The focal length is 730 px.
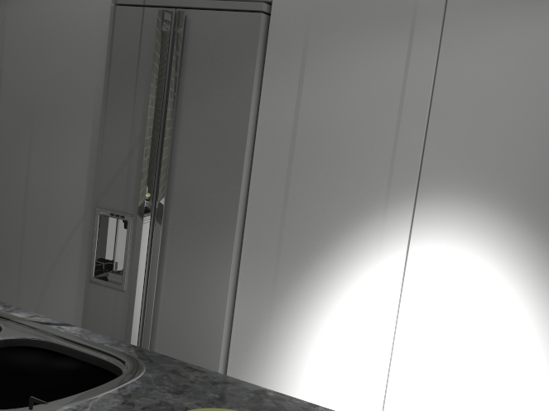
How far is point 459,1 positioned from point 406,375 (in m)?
1.29

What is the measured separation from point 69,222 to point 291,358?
1.23 metres

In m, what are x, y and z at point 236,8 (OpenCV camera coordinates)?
(-0.14, -0.75, 2.81)

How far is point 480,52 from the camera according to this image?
240 cm

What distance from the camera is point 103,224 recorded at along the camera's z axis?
321cm

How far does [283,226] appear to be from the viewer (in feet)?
9.15

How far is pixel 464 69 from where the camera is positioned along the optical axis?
243cm

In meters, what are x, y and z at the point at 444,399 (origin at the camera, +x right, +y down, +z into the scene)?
(0.58, 0.67, 2.49)

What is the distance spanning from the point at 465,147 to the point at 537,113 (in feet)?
0.82

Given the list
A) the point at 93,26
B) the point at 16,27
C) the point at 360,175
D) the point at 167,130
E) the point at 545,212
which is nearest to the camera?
the point at 545,212

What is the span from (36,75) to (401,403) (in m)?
2.17

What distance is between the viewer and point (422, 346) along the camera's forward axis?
253cm

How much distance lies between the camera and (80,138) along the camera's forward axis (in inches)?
129

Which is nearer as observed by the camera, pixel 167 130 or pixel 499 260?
pixel 499 260

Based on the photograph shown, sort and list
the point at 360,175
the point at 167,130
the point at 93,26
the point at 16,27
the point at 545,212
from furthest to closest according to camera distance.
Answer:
the point at 16,27
the point at 93,26
the point at 167,130
the point at 360,175
the point at 545,212

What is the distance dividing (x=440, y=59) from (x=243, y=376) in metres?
1.42

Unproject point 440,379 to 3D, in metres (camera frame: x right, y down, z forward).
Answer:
(0.57, 0.60, 2.50)

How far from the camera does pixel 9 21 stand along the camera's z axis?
11.4 feet

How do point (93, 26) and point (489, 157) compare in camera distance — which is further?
point (93, 26)

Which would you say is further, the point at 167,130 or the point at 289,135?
the point at 167,130

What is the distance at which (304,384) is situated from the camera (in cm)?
276

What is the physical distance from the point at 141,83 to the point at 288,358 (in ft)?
4.16

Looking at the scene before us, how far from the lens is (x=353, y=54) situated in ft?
8.61
